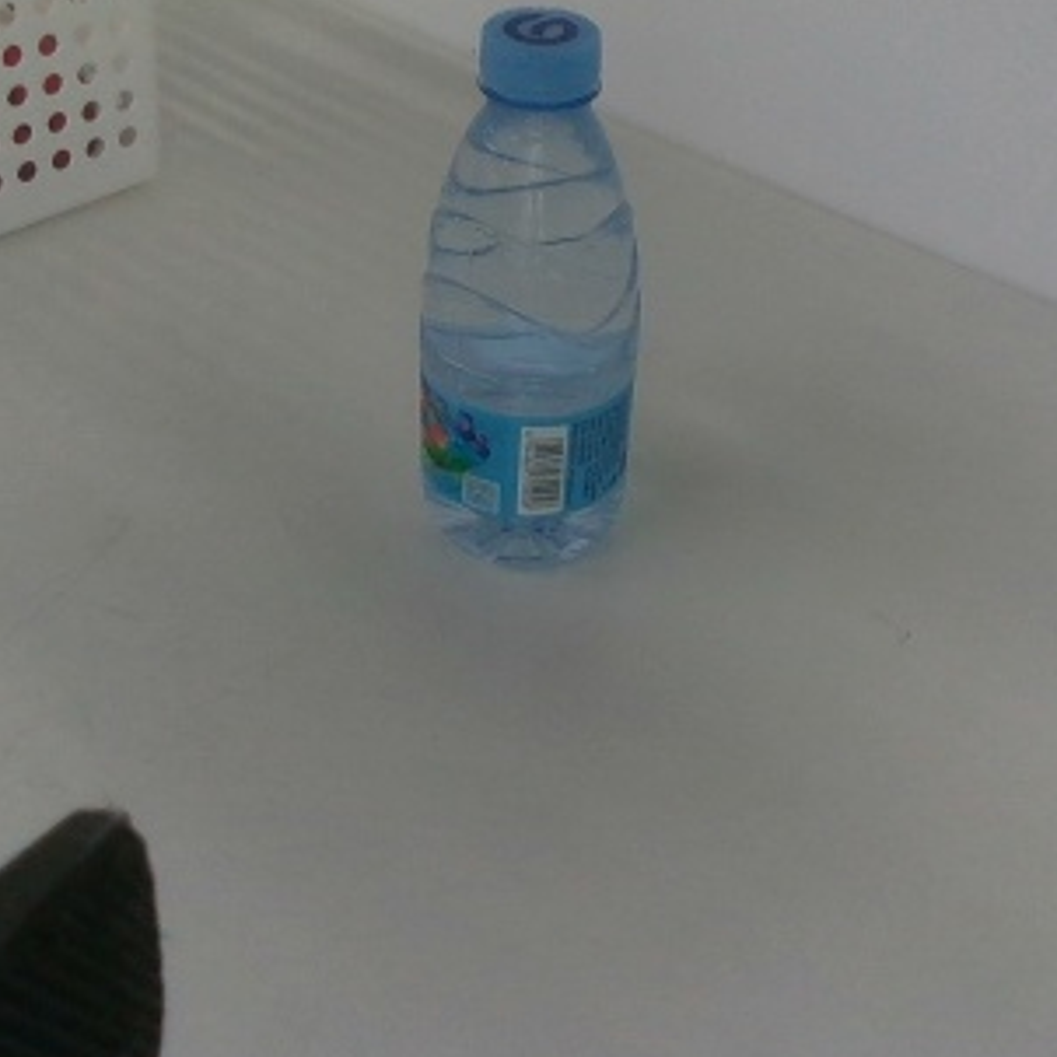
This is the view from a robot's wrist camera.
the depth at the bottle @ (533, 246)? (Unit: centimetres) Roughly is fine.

roughly 42 centimetres

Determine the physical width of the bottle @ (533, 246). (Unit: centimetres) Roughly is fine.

roughly 6 centimetres

